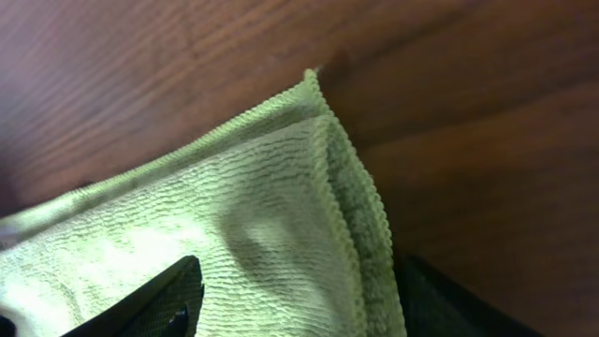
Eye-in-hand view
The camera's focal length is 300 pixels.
- Which way, and how far, should the hand shift sideways to be centered on the cloth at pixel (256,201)?
- Left: 1.3 cm.
- Robot, how far up or down in your own frame do you need to shift to line up with the cloth?
Options: down: 2.0 cm | up: 2.0 cm
- up: 2.0 cm
- What's the z-distance of the cloth from the camera?
Options: 9.8 cm | 5.0 cm | 2.5 cm
- 9.8 cm
